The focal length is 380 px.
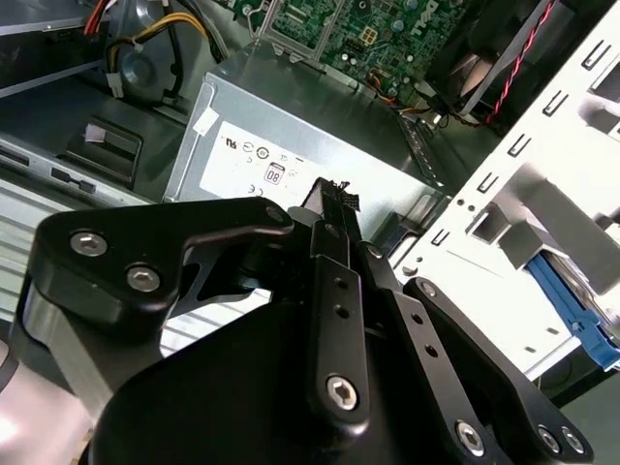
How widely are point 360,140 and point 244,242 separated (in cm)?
13.1

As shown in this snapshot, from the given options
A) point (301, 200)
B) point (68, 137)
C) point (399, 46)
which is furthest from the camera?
point (399, 46)

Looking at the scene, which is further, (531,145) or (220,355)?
(531,145)

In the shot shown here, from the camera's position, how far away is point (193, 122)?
0.196 meters

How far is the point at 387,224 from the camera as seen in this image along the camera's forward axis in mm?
221

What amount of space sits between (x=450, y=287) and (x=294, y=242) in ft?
1.239

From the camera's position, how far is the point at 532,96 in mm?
172

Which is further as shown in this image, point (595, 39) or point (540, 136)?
point (540, 136)

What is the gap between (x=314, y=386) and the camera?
0.061 m

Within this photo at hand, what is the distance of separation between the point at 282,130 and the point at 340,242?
98 millimetres

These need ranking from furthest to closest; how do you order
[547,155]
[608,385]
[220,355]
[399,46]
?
1. [608,385]
2. [547,155]
3. [399,46]
4. [220,355]

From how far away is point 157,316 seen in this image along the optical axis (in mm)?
69

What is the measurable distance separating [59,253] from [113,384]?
0.025 meters

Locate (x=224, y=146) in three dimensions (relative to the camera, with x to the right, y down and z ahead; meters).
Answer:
(-0.044, -0.044, 0.202)

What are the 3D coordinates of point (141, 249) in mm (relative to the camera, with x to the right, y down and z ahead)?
(-34, 4, 78)

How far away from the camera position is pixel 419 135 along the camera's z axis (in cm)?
30.0

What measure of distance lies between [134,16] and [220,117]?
18.2 centimetres

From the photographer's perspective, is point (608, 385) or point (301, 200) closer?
point (301, 200)

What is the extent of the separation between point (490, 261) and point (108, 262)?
0.429 metres

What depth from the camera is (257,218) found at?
10.7 cm

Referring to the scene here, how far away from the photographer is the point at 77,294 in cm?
6.7

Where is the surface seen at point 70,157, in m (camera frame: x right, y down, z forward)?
(-0.131, -0.040, 0.209)

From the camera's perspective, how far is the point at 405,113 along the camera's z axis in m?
0.327
